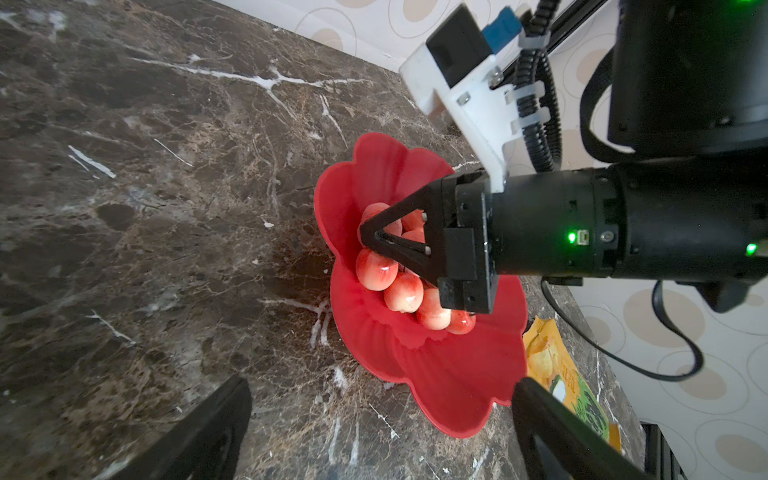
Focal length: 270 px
<question>How far forward along the approach axis does the red scalloped fruit bowl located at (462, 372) sit relative to the gripper's fingertips?</question>
<answer>99mm</answer>
<question>Please state the horizontal and vertical adjustment that aligns the gripper's axis with the marble.</question>
<answer>left: 153mm; up: 73mm</answer>
<question>Exercise: find the lateral displacement from the fingertips to the red scalloped fruit bowl.</question>
<answer>right: 72mm</answer>
